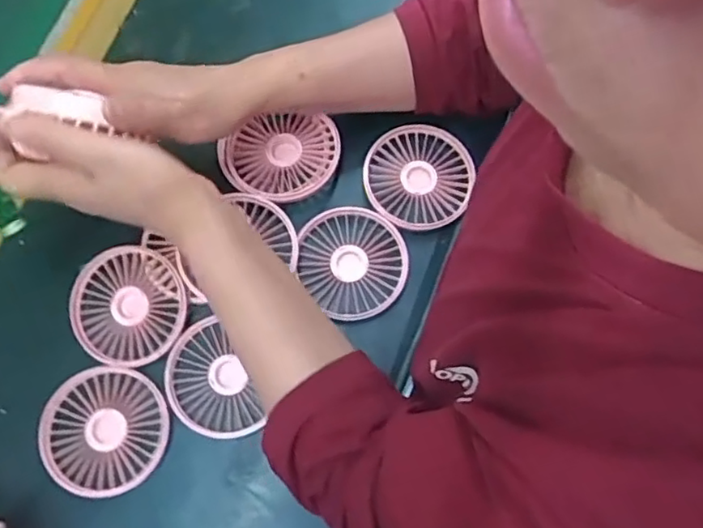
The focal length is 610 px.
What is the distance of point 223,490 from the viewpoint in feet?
1.441

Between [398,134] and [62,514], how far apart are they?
15.01 inches

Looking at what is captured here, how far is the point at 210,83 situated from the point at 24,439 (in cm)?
29.0

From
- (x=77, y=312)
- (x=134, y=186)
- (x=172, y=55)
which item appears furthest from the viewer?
(x=172, y=55)

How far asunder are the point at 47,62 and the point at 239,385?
0.247 m

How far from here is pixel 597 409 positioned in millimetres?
184

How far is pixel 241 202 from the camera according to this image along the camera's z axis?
1.551 feet

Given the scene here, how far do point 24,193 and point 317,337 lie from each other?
0.198m

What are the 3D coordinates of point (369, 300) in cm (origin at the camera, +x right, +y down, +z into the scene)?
(1.4, 2.8, 46.7)

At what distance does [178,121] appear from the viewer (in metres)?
0.386

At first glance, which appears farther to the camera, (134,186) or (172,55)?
(172,55)

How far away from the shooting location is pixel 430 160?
0.500 metres

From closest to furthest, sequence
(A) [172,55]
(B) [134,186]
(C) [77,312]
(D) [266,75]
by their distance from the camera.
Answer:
(B) [134,186]
(D) [266,75]
(C) [77,312]
(A) [172,55]

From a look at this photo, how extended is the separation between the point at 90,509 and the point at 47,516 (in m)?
0.029

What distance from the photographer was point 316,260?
0.478 metres

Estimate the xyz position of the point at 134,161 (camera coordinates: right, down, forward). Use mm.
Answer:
(-125, -59, 351)

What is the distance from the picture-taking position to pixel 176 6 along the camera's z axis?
0.540 m

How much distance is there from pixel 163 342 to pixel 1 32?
0.334m

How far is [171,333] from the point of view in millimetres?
448

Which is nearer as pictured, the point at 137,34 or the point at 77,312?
the point at 77,312

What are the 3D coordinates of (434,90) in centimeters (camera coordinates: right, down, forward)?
(6.3, -13.1, 46.1)

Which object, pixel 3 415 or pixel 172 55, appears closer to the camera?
pixel 3 415

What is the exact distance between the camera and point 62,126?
35.3 cm
